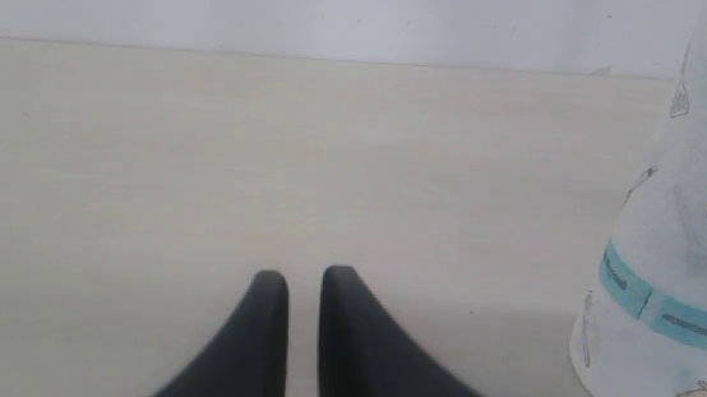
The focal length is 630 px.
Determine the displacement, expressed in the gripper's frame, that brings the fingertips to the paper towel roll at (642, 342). Right: 15.8 cm / down: 10.8 cm / forward: 15.2 cm.
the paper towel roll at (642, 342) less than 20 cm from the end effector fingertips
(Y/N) N.
